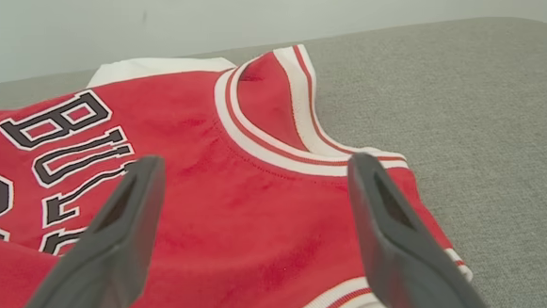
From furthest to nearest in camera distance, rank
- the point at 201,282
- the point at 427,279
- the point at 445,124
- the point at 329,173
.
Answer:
the point at 445,124
the point at 329,173
the point at 201,282
the point at 427,279

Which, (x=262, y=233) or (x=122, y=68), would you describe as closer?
(x=262, y=233)

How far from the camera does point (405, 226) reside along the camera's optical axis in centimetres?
8.6

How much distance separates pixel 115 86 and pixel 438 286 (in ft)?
0.869

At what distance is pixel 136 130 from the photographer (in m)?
0.282

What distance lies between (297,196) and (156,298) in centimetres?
8.3

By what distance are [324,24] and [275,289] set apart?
0.443 m

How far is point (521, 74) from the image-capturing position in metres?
0.342

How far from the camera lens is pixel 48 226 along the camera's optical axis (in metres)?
0.245

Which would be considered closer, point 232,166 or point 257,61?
point 232,166

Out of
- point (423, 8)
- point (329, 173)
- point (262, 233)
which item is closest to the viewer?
point (262, 233)

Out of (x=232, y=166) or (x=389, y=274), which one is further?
(x=232, y=166)

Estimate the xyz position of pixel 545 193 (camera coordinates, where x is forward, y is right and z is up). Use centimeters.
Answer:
(24.0, 14.1, -2.0)

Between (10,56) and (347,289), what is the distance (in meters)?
0.567

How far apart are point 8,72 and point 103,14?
0.155m

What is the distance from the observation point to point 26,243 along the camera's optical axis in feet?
0.779

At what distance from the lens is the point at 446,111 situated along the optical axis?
304 mm

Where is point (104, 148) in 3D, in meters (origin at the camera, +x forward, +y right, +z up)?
(0.277, -0.102, 0.004)

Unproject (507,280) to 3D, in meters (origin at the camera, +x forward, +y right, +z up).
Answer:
(0.204, 0.101, -0.054)

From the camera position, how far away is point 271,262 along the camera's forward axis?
207mm

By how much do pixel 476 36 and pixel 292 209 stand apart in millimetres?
281

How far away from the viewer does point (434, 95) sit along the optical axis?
0.322m

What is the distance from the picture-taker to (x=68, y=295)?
0.071 m
